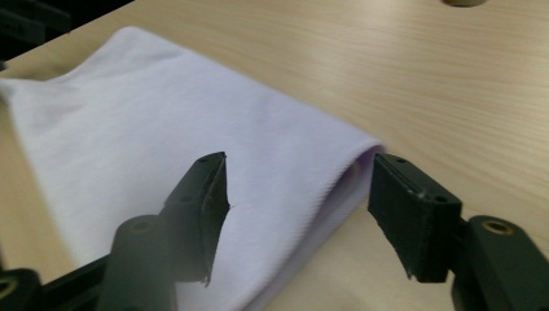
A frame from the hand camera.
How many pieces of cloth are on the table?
One
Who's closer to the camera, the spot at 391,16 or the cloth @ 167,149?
The cloth @ 167,149
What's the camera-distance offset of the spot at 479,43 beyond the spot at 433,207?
211 mm
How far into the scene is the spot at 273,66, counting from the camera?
317 mm
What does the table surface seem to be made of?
Wood or wood laminate
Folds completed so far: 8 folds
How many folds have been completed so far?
8 folds have been completed so far.
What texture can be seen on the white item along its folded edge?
Fine ribbed lines
